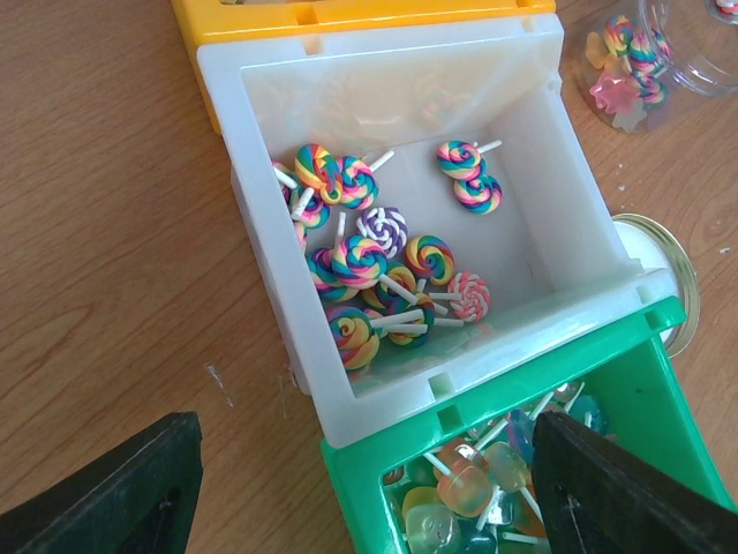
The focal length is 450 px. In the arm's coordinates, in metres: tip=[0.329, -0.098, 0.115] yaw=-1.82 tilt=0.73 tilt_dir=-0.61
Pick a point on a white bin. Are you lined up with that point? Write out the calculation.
White bin: at (411, 89)
Spot straight below the gripper: (340, 431)
Offset right in the picture ≈ 0.034 m
Offset up in the picture ≈ 0.128 m
Picture right, in the arm's axes = (cos(yaw), sin(yaw)) = (cos(-1.82), sin(-1.82)) = (-0.247, -0.969)
Picture up, in the arm's axes = (-sin(yaw), cos(yaw)) = (0.969, -0.247)
Move = offset right × picture right + offset up × picture up = 0.034 × (-0.247, -0.969) + 0.128 × (0.969, -0.247) = (0.116, -0.065) m
Target = tip + move = (0.329, -0.098) + (0.116, -0.065) = (0.445, -0.163) m
Length of the move = √(0.116² + (-0.065)²) = 0.133 m
Lined up (within 0.02 m)? 0.133 ≥ 0.02, so no
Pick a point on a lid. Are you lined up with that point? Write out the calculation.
Lid: at (649, 242)
Spot straight below the gripper: (340, 431)
Offset right in the picture ≈ 0.214 m
Offset up in the picture ≈ 0.098 m
Picture right, in the arm's axes = (cos(yaw), sin(yaw)) = (cos(-1.82), sin(-1.82)) = (-0.247, -0.969)
Picture up, in the arm's axes = (-sin(yaw), cos(yaw)) = (0.969, -0.247)
Move = offset right × picture right + offset up × picture up = 0.214 × (-0.247, -0.969) + 0.098 × (0.969, -0.247) = (0.042, -0.232) m
Target = tip + move = (0.329, -0.098) + (0.042, -0.232) = (0.371, -0.330) m
Length of the move = √(0.042² + (-0.232)²) = 0.236 m
Lined up (within 0.02 m)? 0.236 ≥ 0.02, so no
